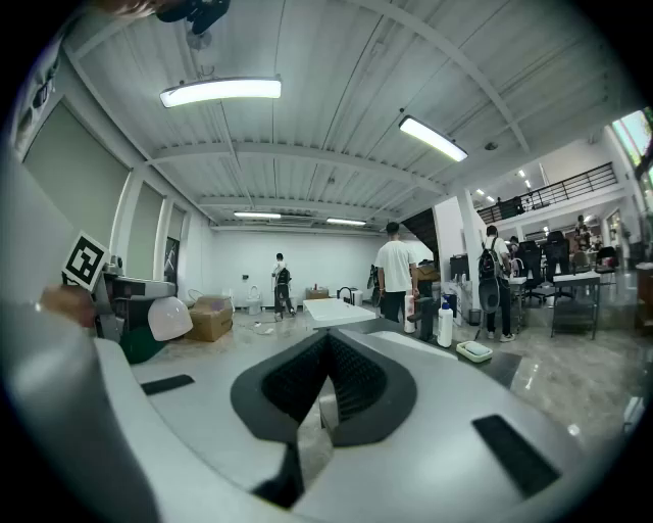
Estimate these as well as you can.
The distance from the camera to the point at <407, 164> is 243 centimetres.
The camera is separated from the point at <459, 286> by 232 centimetres.
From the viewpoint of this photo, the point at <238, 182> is 287 centimetres away.
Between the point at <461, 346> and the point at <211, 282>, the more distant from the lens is the point at <211, 282>.
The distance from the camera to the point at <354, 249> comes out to 583 centimetres.
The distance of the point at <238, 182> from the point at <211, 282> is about 339 centimetres.
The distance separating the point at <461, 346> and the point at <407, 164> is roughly 300 centimetres.
